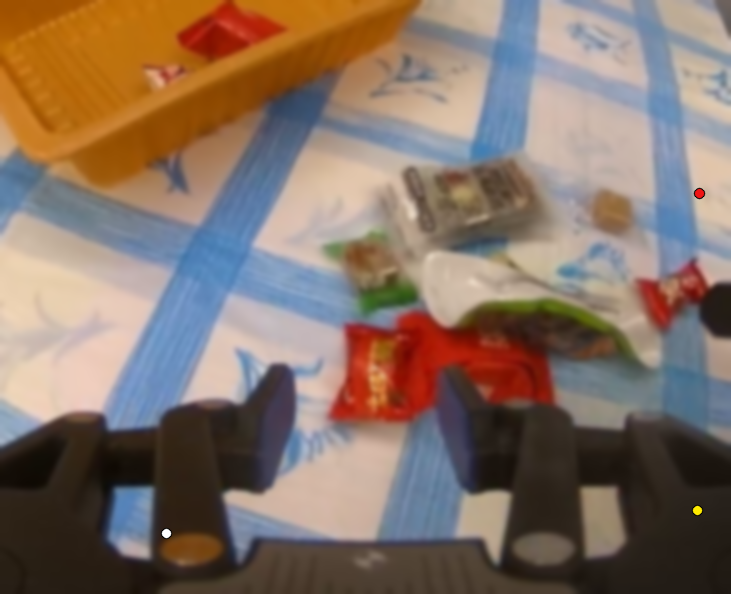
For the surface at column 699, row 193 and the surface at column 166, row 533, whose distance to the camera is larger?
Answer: The surface at column 699, row 193, I'd say.
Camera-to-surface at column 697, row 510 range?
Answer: Roughly 6.4 centimeters.
